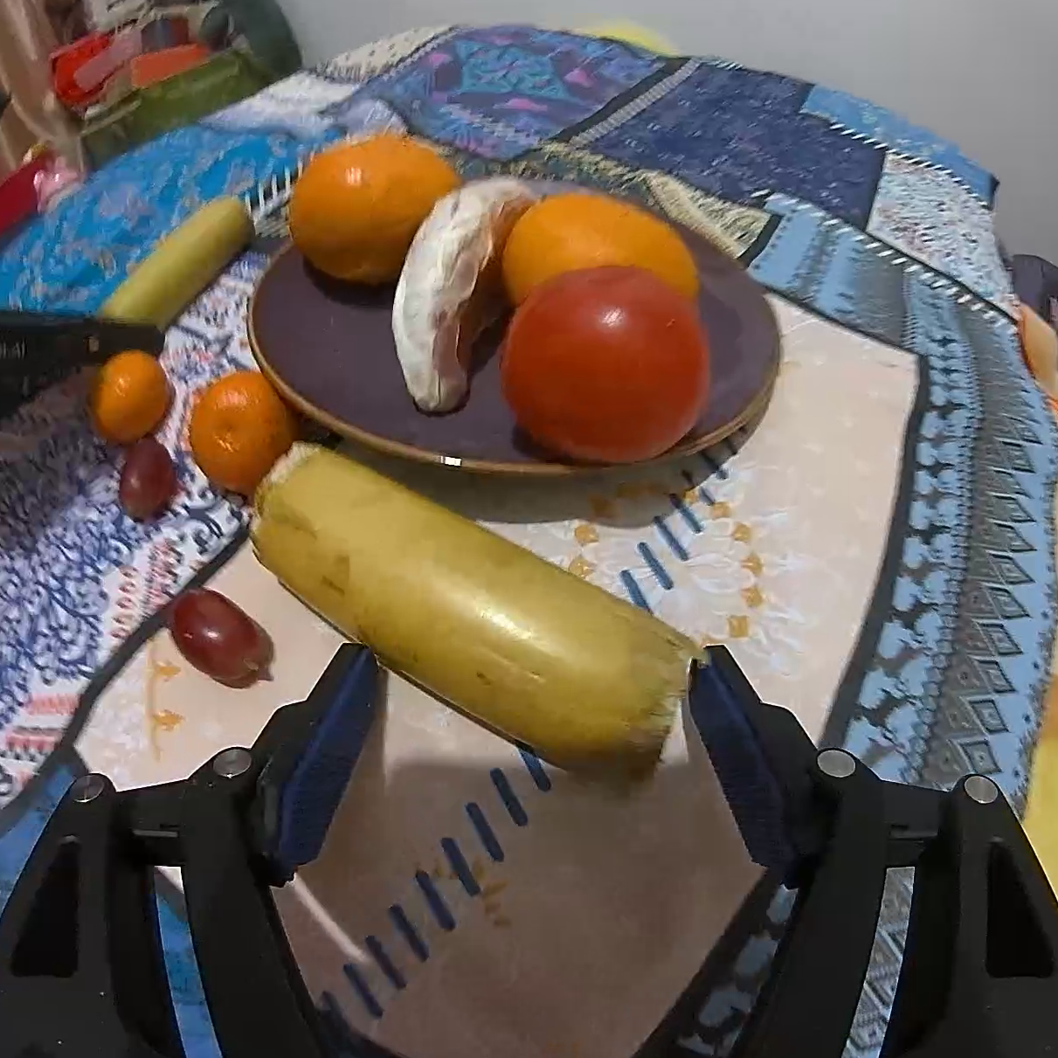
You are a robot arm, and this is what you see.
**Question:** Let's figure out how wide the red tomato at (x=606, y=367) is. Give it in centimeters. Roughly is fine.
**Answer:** 5 centimeters

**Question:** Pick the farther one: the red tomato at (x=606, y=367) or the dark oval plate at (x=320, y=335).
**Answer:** The dark oval plate

